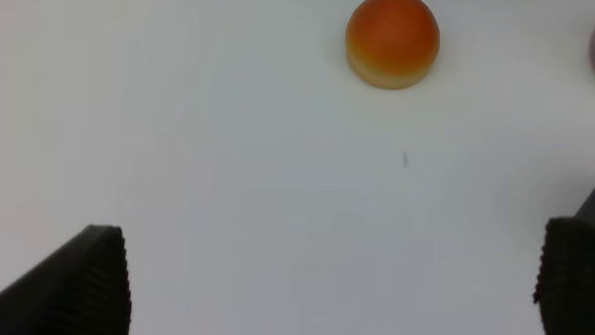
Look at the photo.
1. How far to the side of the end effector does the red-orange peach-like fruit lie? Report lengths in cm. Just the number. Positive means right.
5.0
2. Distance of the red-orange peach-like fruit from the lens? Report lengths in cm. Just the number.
42.3
